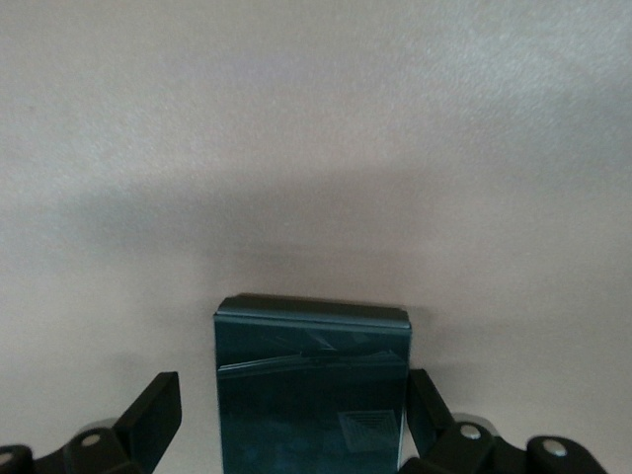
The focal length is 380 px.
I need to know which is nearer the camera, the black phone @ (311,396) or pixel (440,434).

pixel (440,434)

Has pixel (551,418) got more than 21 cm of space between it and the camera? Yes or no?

no

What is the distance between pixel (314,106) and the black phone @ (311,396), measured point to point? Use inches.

4.1 in

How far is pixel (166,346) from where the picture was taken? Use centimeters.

16.2 cm

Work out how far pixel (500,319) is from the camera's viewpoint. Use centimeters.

14.1 cm

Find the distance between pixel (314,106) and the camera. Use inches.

5.2 in

